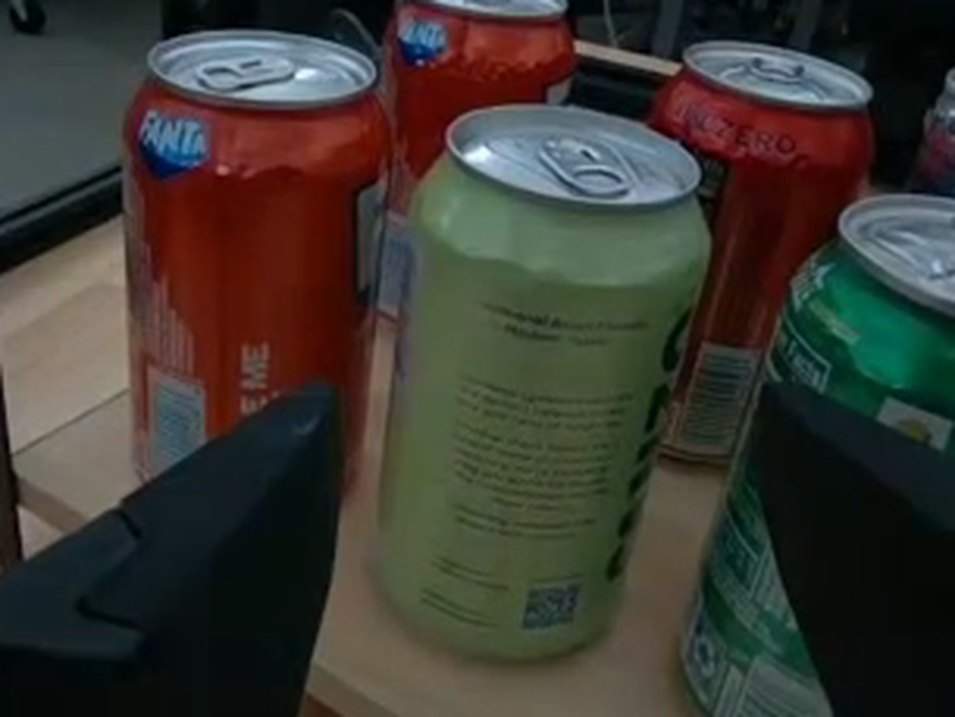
If things can only be pushed leftward in the camera's view, which of the green can at <562, 242> or the orange-red can at <255, 117> should be pushed to widen the gap between them? the orange-red can
Which vertical line of a 3x3 composition grid lies closer to the orange-red can at <255, 117>: right or left? left
If this photo were flipped upside down, would the green can at <562, 242> appear above the orange-red can at <255, 117>? yes
